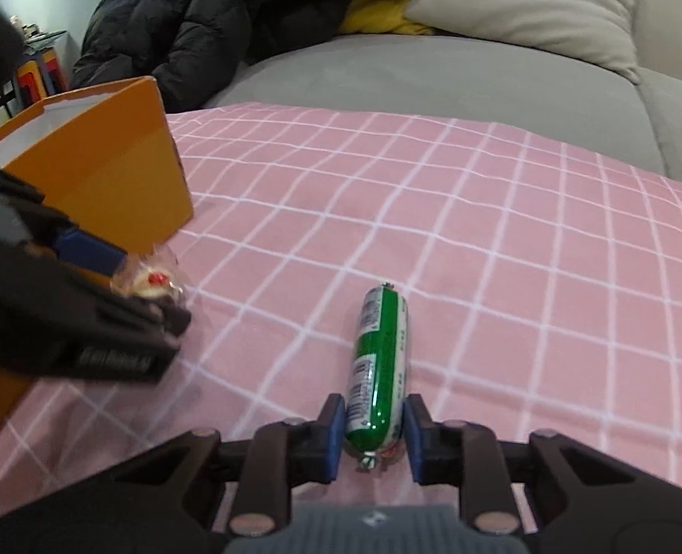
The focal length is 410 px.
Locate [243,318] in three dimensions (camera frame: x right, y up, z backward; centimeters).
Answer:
(-5.3, -2.2, -22.3)

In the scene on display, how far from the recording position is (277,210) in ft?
0.975

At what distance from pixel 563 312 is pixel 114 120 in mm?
285

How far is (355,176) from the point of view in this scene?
1.055ft

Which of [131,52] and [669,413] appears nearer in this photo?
[669,413]

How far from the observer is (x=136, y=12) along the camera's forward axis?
54.5 centimetres

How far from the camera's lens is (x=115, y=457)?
0.164 metres

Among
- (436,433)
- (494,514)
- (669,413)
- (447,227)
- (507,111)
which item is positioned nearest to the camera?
(494,514)

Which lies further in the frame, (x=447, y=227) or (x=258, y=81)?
(x=258, y=81)

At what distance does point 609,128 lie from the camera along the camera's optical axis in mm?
405

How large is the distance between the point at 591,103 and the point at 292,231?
44.5 cm

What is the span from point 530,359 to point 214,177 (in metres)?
0.290

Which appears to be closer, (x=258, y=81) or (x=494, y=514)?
(x=494, y=514)

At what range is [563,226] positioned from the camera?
0.254 meters

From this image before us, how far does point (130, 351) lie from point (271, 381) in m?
0.084

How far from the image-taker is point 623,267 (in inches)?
8.64

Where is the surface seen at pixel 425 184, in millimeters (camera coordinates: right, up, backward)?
(62, 69, -303)

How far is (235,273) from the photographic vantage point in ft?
0.827

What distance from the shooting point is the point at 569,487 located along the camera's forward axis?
2.32 inches

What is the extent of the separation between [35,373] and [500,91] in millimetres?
535

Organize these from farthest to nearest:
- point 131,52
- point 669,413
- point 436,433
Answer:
1. point 131,52
2. point 669,413
3. point 436,433

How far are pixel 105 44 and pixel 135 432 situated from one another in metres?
0.682

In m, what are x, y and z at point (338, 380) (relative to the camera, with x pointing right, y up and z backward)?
(-0.001, -0.047, -0.187)
